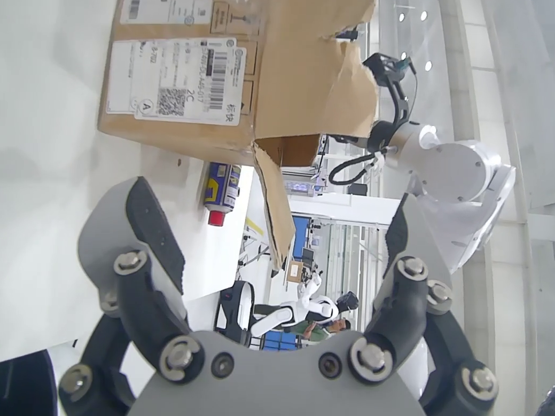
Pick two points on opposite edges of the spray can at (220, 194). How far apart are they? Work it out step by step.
Physical size ~ 6.8 cm
Opposite edges: (205, 192), (236, 197)
Size in the image = sqrt((236 - 205)**2 + (197 - 192)**2) = 31 px
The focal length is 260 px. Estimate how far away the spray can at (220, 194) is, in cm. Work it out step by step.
Depth = focal length * physical size / size in the image = 260 * 6.8 / 31 = 57.0 cm
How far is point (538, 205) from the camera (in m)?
4.291
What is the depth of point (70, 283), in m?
0.241
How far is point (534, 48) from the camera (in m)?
4.147
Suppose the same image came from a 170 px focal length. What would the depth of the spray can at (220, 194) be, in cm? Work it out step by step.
Depth = focal length * physical size / size in the image = 170 * 6.8 / 31 = 37.3 cm
